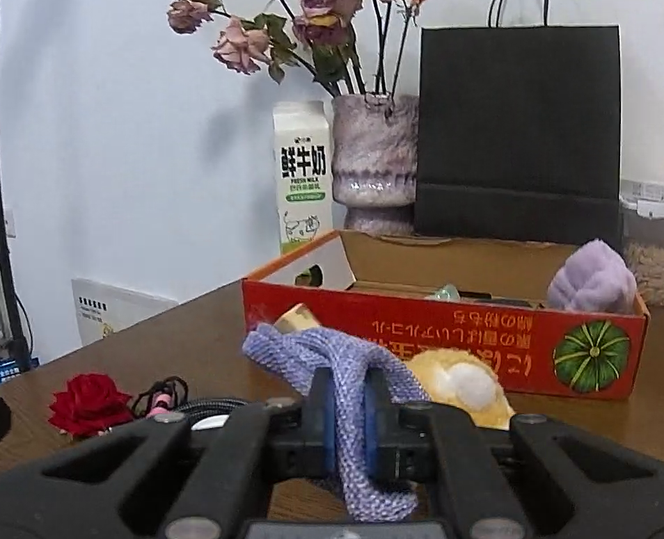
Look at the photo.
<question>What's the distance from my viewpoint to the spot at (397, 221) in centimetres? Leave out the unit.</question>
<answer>67.7</answer>
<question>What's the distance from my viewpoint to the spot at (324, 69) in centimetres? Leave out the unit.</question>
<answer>65.3</answer>
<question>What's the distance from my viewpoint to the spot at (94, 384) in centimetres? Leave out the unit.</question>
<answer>32.7</answer>
